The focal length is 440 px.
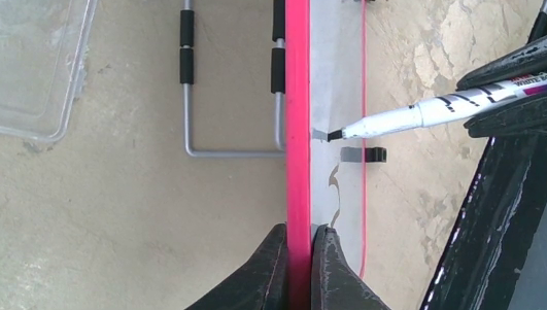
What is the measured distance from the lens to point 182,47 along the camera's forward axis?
0.343 meters

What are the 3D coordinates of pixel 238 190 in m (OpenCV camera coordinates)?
(-0.027, 0.028, 0.363)

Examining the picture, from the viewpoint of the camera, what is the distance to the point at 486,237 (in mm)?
458

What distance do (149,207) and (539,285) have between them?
447 mm

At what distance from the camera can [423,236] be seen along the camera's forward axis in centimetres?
43.2

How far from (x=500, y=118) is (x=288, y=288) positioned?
0.095 meters

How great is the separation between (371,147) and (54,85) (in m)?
0.251

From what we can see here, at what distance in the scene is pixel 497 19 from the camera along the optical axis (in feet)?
1.523

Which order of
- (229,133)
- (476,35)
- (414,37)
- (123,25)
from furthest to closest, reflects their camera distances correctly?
(476,35) > (414,37) > (229,133) > (123,25)

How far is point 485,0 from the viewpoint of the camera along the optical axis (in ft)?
1.502

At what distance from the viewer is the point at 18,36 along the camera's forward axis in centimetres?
31.0

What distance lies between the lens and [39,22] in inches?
12.39

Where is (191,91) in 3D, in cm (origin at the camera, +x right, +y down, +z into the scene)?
(-6.1, -4.9, 34.8)

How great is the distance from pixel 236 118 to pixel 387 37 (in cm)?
16.9

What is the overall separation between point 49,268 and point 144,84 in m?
0.142

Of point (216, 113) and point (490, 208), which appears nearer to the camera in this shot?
point (216, 113)

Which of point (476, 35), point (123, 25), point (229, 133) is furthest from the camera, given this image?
point (476, 35)

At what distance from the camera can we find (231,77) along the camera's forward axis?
0.360 meters

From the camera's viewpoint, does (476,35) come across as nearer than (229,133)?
No

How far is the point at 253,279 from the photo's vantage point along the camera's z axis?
0.099m

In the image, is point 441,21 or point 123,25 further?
point 441,21

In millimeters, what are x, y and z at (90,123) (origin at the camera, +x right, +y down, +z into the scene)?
(-126, -22, 326)
